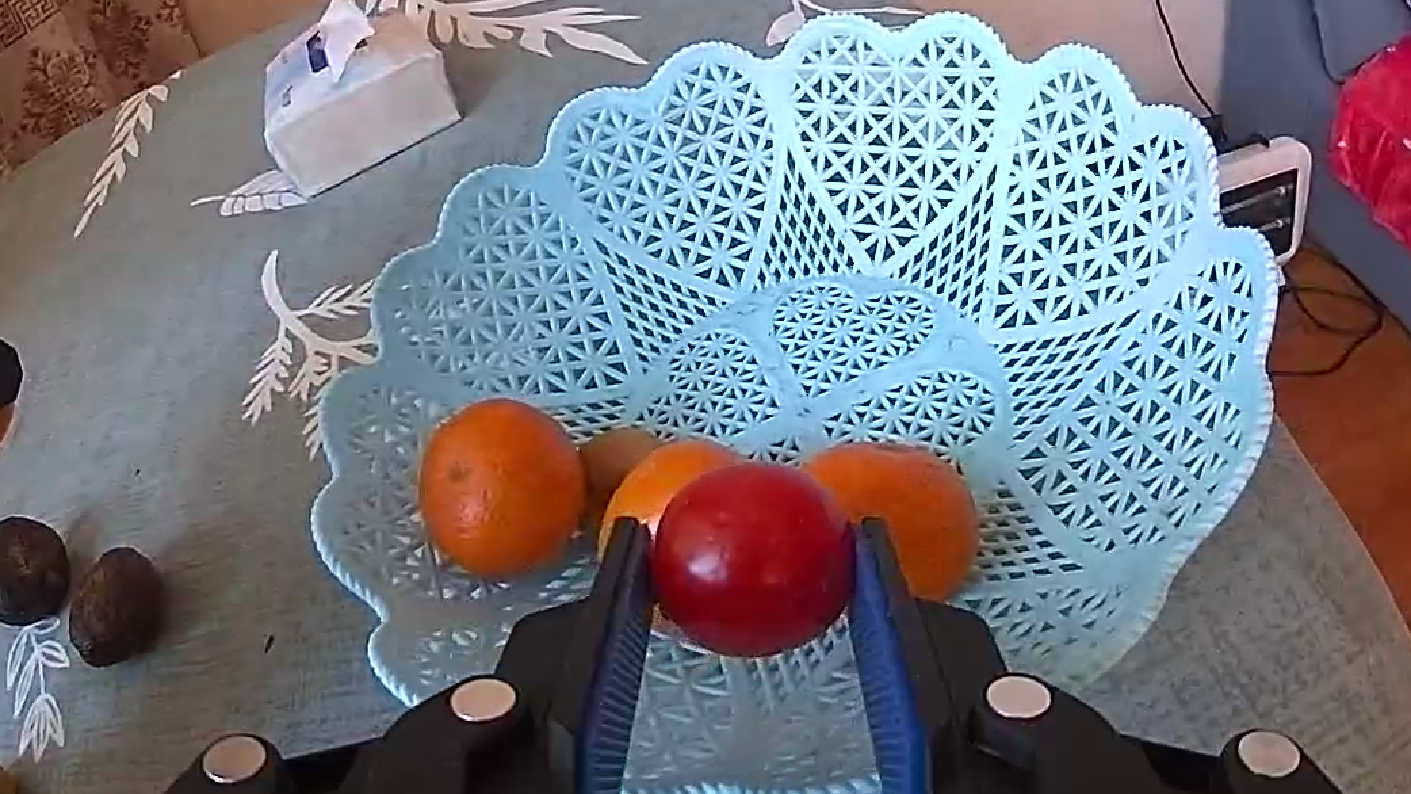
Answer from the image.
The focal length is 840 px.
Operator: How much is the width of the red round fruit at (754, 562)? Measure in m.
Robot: That'd be about 0.028 m.
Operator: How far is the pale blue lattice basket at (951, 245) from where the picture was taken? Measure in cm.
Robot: Looks like 23.1 cm.
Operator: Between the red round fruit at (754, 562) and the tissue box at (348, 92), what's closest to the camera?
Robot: The red round fruit is nearer.
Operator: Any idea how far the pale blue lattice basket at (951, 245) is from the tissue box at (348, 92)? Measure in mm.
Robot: I get 289 mm.
